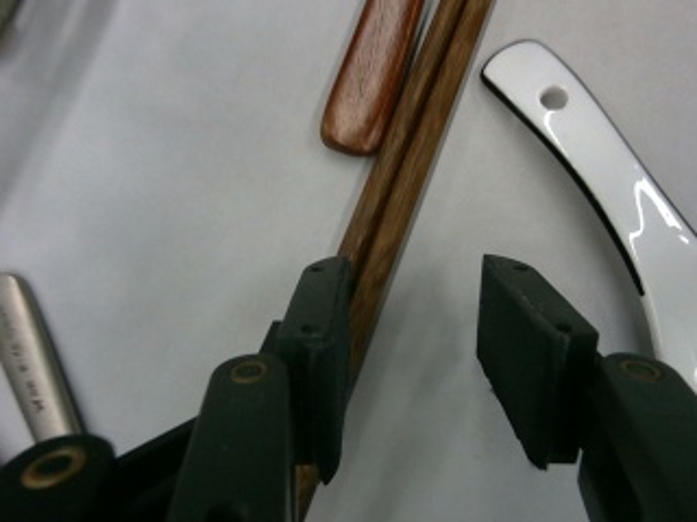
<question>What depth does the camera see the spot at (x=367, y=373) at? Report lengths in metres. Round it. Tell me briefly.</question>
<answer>The spot at (x=367, y=373) has a depth from the camera of 0.12 meters.</answer>
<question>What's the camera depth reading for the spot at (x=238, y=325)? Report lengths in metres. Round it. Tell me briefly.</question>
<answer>The camera sees the spot at (x=238, y=325) at a depth of 0.12 meters.</answer>
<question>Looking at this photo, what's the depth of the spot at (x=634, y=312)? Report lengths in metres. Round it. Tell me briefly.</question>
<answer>Measured from the camera, the spot at (x=634, y=312) is 0.11 meters away.</answer>
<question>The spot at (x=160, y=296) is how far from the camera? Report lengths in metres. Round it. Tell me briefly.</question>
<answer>In camera coordinates, the spot at (x=160, y=296) has a depth of 0.13 meters.</answer>
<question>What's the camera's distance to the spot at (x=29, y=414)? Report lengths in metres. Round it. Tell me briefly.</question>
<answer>Measured from the camera, the spot at (x=29, y=414) is 0.13 meters away.</answer>
